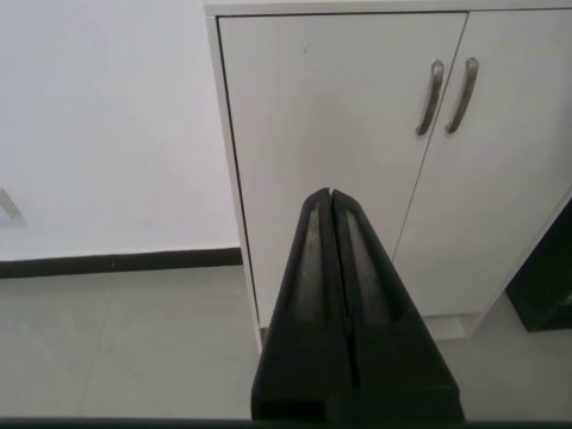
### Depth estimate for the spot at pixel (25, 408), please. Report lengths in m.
The camera is 0.860 m from the spot at pixel (25, 408).

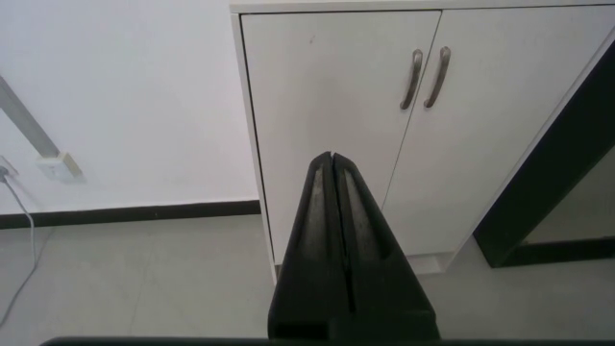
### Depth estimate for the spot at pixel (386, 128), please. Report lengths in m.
The camera is 0.521 m from the spot at pixel (386, 128).

